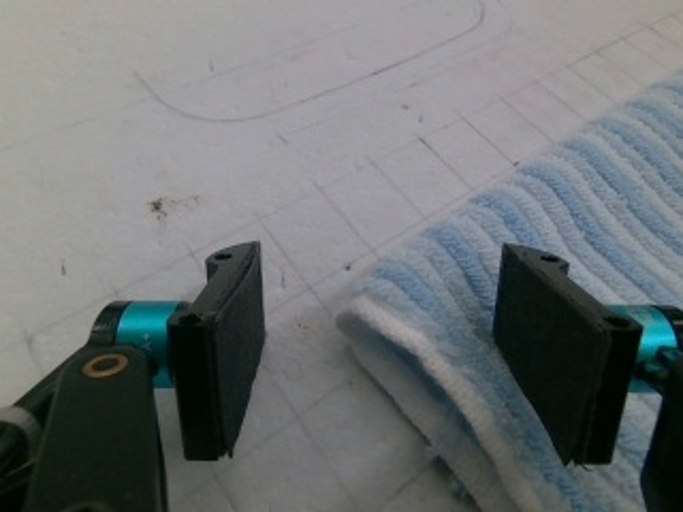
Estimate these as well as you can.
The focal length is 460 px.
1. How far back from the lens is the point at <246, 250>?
0.090 metres
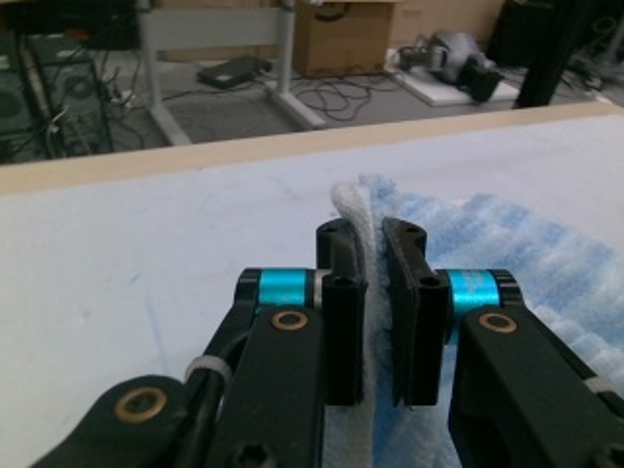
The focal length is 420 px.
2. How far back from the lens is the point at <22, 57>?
1.331 metres
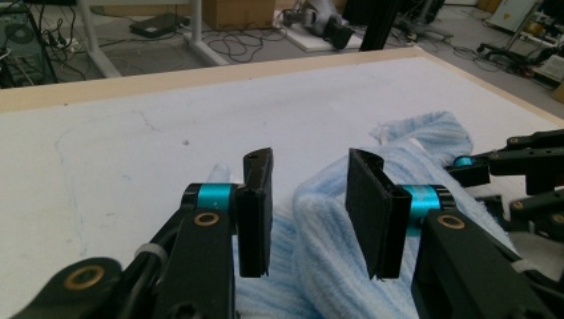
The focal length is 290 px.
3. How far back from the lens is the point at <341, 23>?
2.306 metres
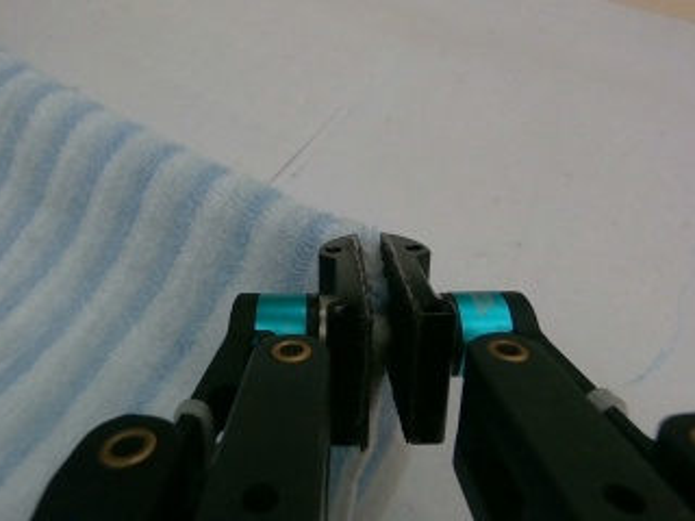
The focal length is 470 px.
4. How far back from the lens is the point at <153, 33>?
0.225 metres
